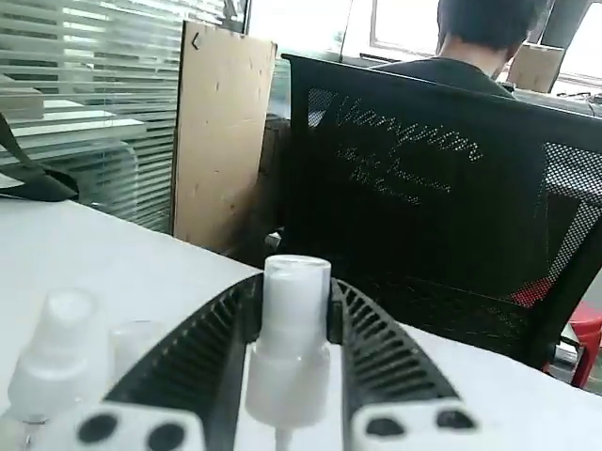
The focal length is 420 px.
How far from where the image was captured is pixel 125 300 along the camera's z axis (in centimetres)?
42.5

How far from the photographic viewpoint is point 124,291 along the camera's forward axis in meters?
0.436

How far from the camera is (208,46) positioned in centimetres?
95.5

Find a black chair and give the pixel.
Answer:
(451, 188)

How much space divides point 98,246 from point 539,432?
49.3cm

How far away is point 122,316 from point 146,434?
0.365 m

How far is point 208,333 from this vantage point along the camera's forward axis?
103 mm

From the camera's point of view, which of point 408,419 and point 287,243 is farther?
point 287,243

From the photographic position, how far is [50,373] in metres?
0.146

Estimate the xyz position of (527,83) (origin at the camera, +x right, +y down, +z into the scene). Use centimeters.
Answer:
(83.8, -55.3, 164.8)

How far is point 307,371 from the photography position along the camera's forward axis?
5.29 inches

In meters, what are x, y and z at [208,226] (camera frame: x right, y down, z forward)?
(-0.324, 0.003, 1.344)

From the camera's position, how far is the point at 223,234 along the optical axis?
1.455m

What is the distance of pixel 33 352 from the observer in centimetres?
14.5

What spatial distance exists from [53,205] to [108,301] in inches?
10.14

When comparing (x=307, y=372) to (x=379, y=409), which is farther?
(x=307, y=372)

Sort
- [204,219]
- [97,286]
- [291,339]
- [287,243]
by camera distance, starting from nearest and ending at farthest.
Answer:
[291,339]
[97,286]
[287,243]
[204,219]

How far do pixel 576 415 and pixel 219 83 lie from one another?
0.972m
